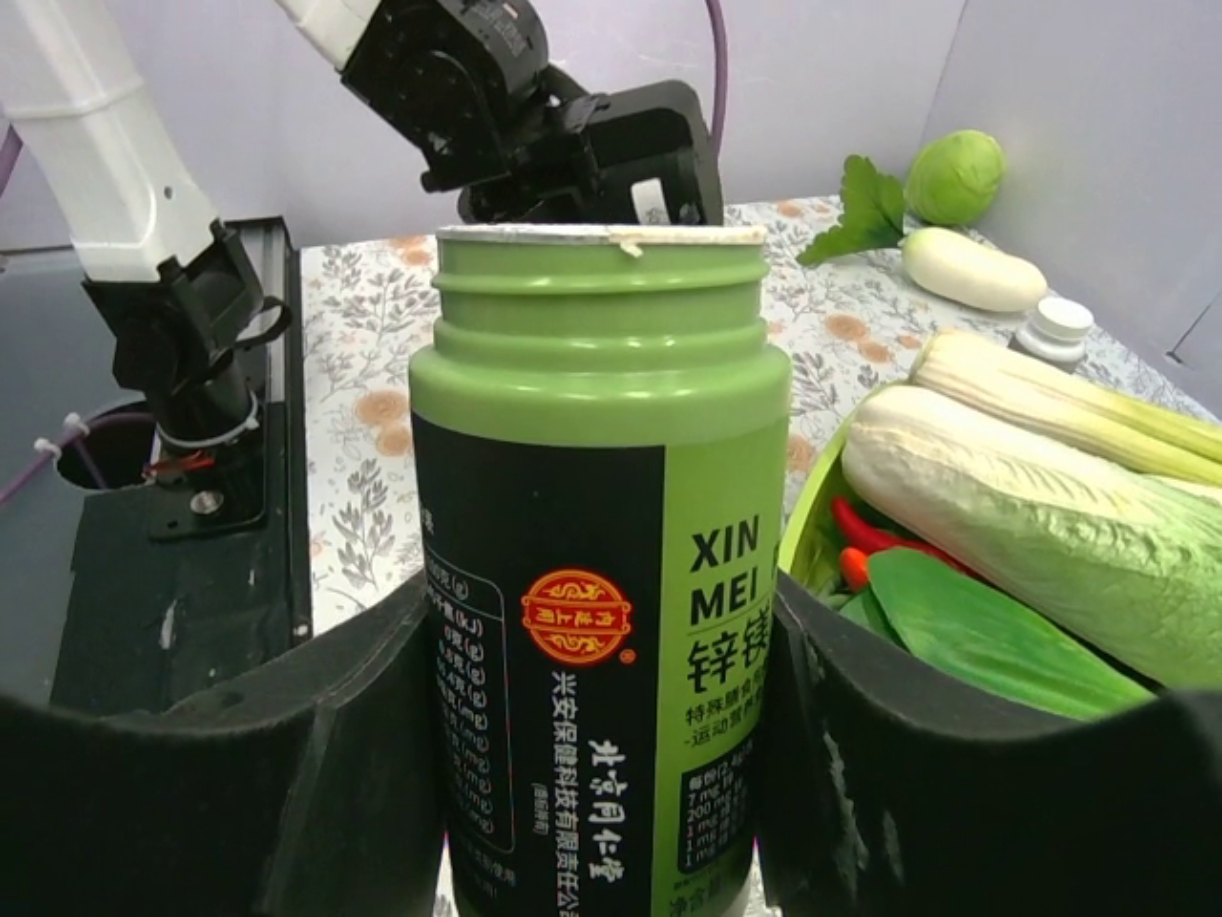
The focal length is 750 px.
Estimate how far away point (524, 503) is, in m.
0.080
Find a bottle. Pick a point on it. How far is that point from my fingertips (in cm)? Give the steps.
Where the fingertips would meet: pixel (604, 563), depth ≈ 14.9 cm
Bottle: pixel (600, 383), depth ≈ 7.6 cm
Forward = object depth − fingertip depth = 7.6 − 14.9 = -7.3 cm
Right of the fingertips ≈ 0.0 cm
Down from the fingertips ≈ -2.8 cm
Straight-line distance = √(forward² + right² + down²) = √((-7.3)² + 0.0² + (-2.8)²) = 7.8 cm
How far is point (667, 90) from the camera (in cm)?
32.1
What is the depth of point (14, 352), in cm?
59.2
